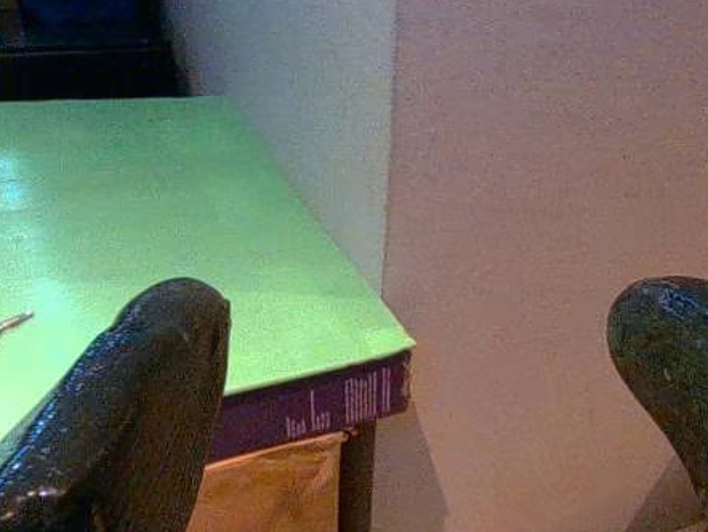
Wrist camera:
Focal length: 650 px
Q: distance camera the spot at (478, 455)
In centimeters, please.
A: About 54.1cm
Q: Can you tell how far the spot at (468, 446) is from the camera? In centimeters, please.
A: About 52.7cm
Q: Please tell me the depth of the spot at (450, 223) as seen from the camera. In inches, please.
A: About 16.3in
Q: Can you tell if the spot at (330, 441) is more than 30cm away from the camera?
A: Yes
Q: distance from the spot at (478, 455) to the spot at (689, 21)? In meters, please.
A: About 0.367m
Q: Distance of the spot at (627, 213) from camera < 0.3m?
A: No
